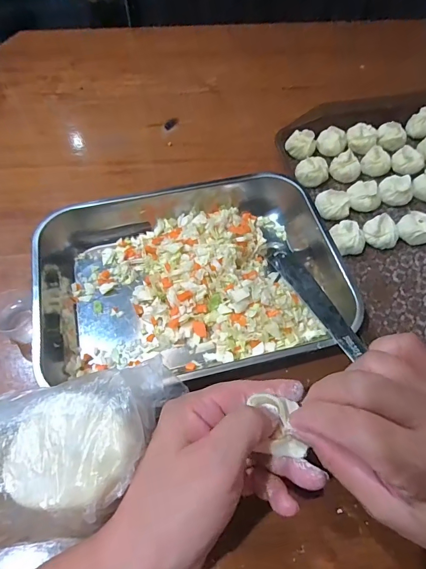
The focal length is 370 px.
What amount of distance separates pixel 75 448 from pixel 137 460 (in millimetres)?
33

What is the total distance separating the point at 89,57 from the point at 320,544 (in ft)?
2.085

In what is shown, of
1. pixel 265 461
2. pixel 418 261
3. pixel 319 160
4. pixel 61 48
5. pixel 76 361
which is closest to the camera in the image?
pixel 265 461

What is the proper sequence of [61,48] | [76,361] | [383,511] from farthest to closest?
[61,48]
[76,361]
[383,511]

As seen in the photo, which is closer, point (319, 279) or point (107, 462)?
point (107, 462)

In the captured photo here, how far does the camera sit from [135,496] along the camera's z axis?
0.611ft

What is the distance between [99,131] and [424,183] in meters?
0.375

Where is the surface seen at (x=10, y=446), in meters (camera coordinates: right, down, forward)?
(-0.108, 0.086, 0.199)

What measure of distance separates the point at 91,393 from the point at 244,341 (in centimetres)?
13.8

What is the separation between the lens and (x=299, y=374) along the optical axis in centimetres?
30.5

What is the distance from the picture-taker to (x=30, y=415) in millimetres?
206

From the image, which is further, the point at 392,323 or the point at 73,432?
the point at 392,323

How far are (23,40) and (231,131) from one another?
37.4cm

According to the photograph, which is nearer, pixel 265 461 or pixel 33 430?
pixel 33 430

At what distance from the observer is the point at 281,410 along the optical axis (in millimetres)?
214

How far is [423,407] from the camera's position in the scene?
0.569 feet

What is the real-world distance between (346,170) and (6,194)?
1.198ft

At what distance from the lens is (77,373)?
29.7cm

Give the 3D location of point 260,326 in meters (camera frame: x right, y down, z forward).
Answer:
(0.039, 0.035, 0.306)

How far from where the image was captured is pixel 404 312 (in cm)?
33.2

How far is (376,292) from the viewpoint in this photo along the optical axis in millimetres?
341

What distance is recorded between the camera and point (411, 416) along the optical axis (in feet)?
0.562

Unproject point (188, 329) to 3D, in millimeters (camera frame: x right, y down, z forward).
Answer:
(-20, 38, 314)
